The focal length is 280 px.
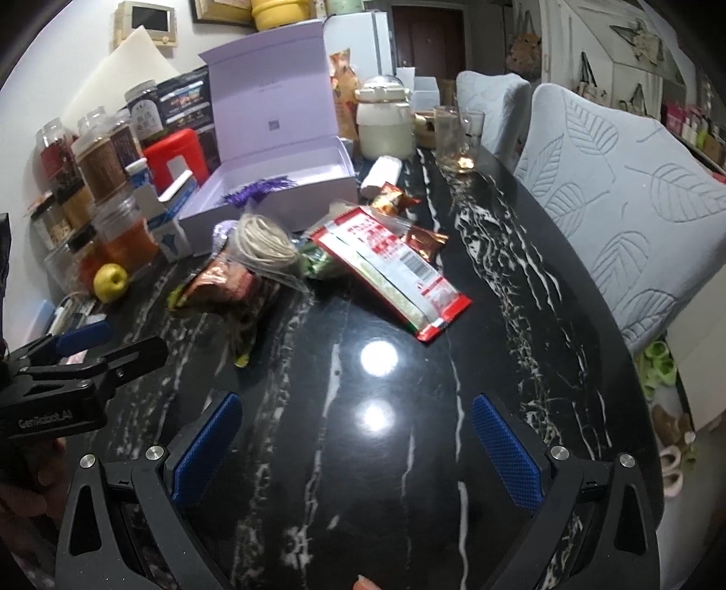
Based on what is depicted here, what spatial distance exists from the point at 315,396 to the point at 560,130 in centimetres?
53.5

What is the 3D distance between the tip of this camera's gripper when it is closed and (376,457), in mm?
58

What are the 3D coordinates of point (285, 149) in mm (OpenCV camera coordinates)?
(-129, -287, 429)

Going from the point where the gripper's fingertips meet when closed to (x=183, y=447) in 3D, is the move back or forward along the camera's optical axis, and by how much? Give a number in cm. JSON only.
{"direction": "back", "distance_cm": 6.2}

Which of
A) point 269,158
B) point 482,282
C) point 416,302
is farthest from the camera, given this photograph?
point 269,158

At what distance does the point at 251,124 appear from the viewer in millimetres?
395

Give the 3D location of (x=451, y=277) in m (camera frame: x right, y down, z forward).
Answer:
(0.086, -0.030, 0.246)

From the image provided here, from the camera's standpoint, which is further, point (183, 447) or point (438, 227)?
point (438, 227)

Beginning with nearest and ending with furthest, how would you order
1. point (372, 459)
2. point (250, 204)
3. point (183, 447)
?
1. point (183, 447)
2. point (372, 459)
3. point (250, 204)

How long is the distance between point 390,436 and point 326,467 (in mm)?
44

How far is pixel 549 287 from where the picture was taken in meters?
0.225

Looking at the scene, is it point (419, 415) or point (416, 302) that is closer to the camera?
point (419, 415)

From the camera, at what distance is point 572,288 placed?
8.71 inches

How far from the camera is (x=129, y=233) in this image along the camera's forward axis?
268 mm

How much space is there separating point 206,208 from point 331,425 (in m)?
0.360

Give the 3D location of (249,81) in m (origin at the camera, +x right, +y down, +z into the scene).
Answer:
(-0.197, -0.416, 0.352)

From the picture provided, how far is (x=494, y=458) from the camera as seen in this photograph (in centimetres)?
8.3

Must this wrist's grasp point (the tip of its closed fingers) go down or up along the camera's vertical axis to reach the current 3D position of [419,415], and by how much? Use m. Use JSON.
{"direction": "down", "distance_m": 0.031}

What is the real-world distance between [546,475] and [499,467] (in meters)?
0.027

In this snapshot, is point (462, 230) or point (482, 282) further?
point (462, 230)

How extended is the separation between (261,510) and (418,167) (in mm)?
507

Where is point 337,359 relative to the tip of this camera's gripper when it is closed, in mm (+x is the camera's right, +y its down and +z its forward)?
(-15, -1, 72)

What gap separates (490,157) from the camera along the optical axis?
0.473 meters

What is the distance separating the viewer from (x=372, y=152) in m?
0.434

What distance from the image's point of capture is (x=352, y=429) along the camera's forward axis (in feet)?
0.541

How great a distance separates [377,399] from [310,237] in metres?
0.150

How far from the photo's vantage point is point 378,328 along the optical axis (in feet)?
0.706
